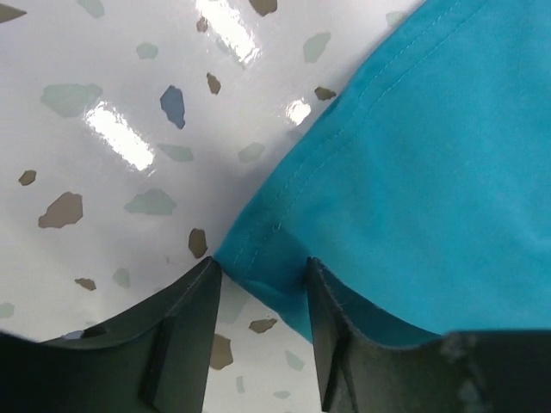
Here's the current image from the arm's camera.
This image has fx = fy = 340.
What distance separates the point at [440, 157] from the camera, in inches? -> approx. 5.9 in
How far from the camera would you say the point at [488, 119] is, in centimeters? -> approx. 14.9 cm
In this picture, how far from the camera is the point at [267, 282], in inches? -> approx. 5.9 in
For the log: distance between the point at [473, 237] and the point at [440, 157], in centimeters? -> approx. 4.7 cm
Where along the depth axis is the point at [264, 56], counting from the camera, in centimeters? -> approx. 13.0 cm
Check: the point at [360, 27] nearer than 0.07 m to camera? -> no
